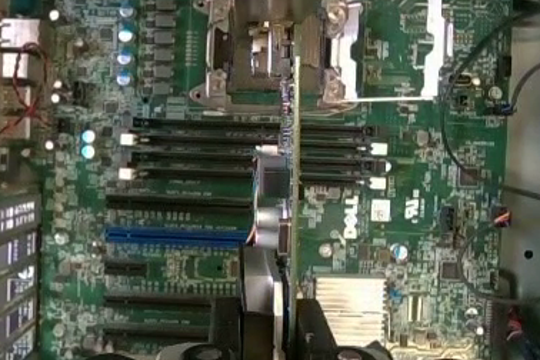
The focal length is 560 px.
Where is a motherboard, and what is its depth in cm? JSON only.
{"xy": [143, 162], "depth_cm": 34.3}
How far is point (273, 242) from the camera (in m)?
0.155
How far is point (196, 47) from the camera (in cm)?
34.3
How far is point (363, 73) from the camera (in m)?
0.339
